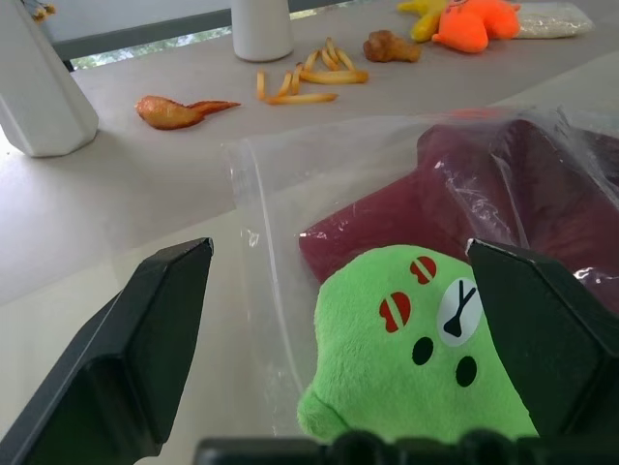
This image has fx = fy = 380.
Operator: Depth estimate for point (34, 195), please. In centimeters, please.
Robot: 27.8 cm
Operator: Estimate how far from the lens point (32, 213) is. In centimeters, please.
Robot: 26.3 cm
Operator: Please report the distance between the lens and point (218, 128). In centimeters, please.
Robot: 33.0 cm
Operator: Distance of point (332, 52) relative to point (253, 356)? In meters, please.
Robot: 0.369 m
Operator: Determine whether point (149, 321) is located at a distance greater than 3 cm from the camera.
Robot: yes
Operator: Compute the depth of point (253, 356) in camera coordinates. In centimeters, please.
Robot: 17.7 cm
